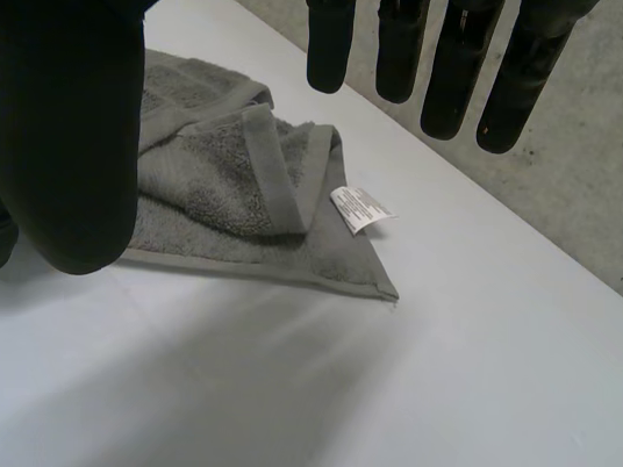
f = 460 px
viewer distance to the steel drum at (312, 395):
Not in this picture
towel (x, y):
(219, 191)
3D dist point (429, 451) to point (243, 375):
4.0 inches
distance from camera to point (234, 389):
7.8 inches
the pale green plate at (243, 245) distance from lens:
Not in this picture
